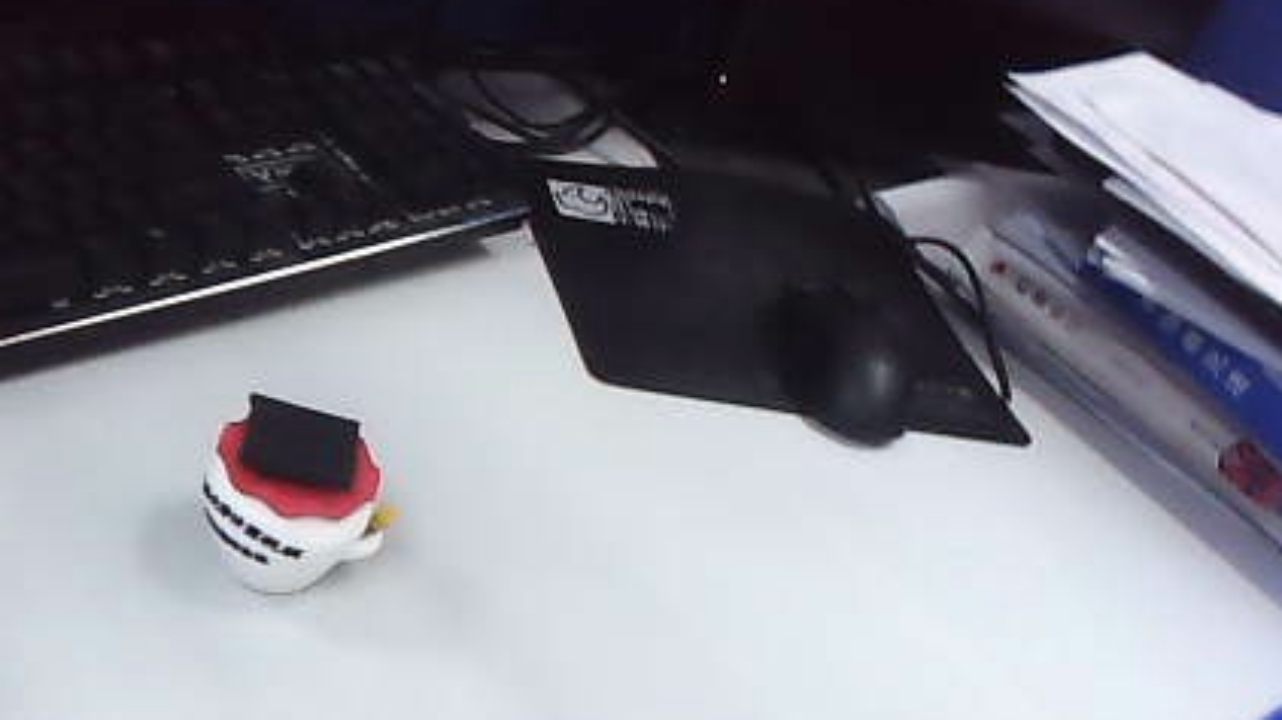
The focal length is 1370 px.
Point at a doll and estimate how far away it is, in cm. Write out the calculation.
Location: (290, 496)
Edge pixels: (249, 405), (332, 571)
Size in pixels = sqrt((332 - 249)^2 + (571 - 405)^2) = 186 px
Physical size: about 5.7 cm
Distance = focal length * physical size / size in pixels = 1370 * 5.7 / 186 = 42.0 cm
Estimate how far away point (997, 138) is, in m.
0.919
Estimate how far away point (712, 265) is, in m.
0.734
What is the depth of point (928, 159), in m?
0.907
